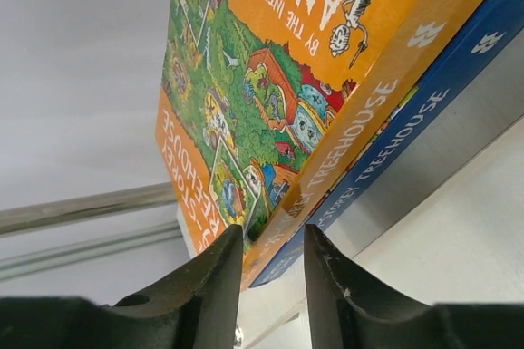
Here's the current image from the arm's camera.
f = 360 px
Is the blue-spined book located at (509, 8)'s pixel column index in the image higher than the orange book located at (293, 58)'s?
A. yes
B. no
A. yes
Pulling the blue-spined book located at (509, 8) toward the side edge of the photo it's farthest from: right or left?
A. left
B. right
A. left
